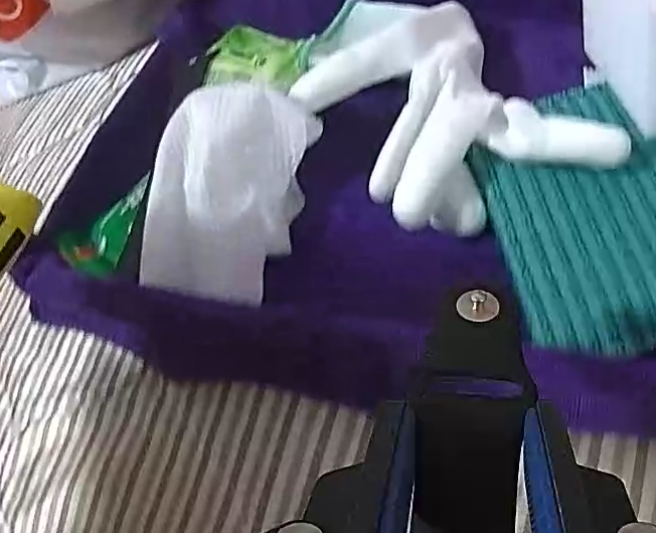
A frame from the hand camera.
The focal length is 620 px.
At what distance from the camera does the surface at (x=233, y=181) appear? Answer: Approx. 0.248 metres.
I'd like to know the distance between the surface at (x=343, y=494) and the surface at (x=460, y=327). Answer: Approx. 0.054 metres.
camera to the surface at (x=460, y=327) longer than camera to the surface at (x=544, y=90)? Write 1 for yes and 0 for no. Answer: 0
farther from camera: the surface at (x=79, y=378) or the surface at (x=343, y=494)? Answer: The surface at (x=79, y=378).
So how far away from us is the surface at (x=331, y=279) in this picture? Answer: Approx. 0.250 metres.
How far does the surface at (x=79, y=378) sit from the surface at (x=323, y=184)? Answer: Approx. 0.150 metres.
The surface at (x=233, y=181) from the surface at (x=544, y=90), distance? Answer: Approx. 0.145 metres.
